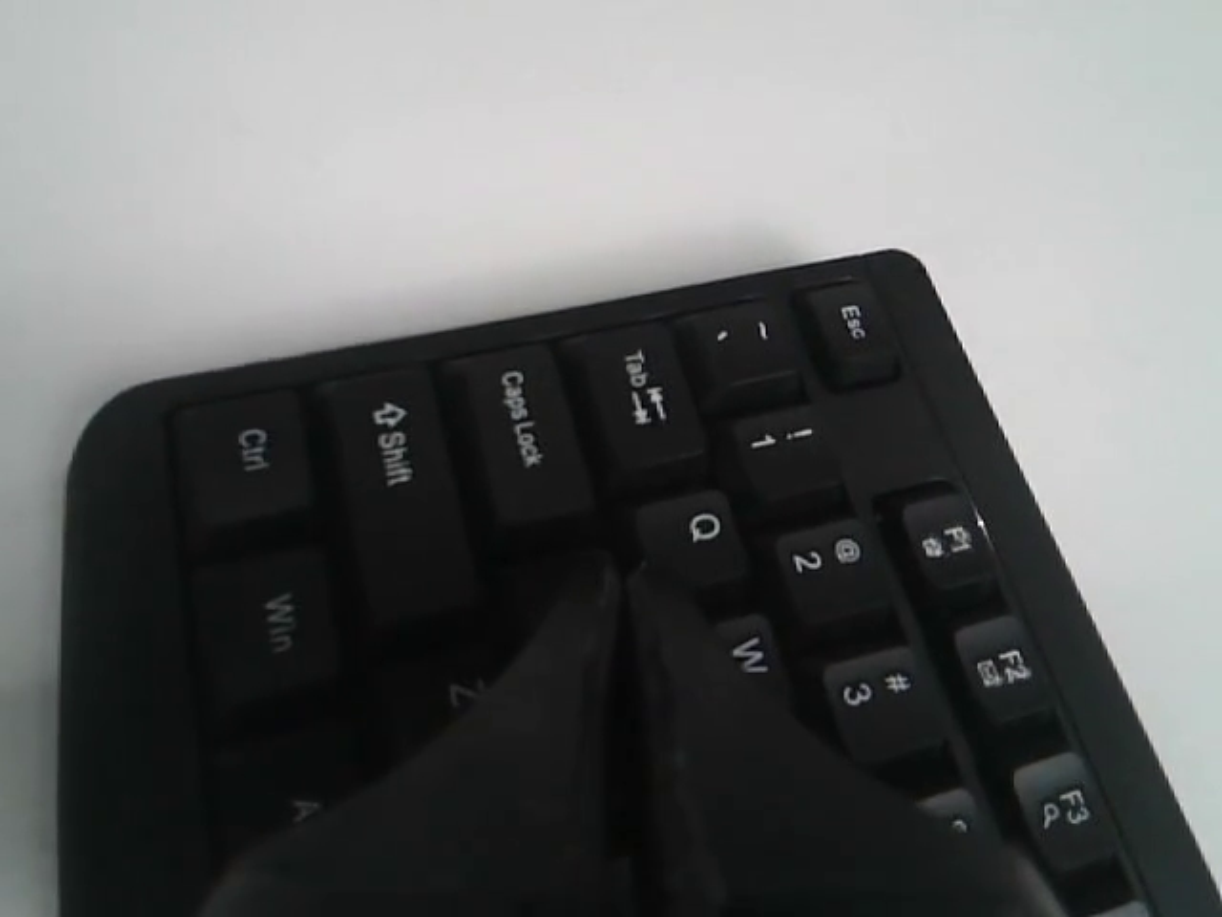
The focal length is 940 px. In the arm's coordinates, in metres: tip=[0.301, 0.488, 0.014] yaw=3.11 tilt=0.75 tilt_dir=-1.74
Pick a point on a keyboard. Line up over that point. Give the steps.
Keyboard: pixel (302, 535)
Where the gripper would land: (594, 702)
Offset right in the image ~ -0.043 m
Offset up in the image ~ 0.020 m
Image right, in the arm's axes = (cos(yaw), sin(yaw)) = (cos(3.11), sin(3.11)) = (-1.000, 0.032)
Image up, in the arm's axes = (-sin(yaw), cos(yaw)) = (-0.032, -1.000)
Move = offset right * image right + offset up * image up = -0.043 * (-1.000, 0.032) + 0.020 * (-0.032, -1.000) = (0.042, -0.021) m
Target = tip + move = (0.301, 0.488) + (0.042, -0.021) = (0.343, 0.467) m
Length of the move = sqrt(0.042**2 + (-0.021)**2) = 0.047 m
Lined up before moving (within 0.02 m)? 0.047 >= 0.02, so no
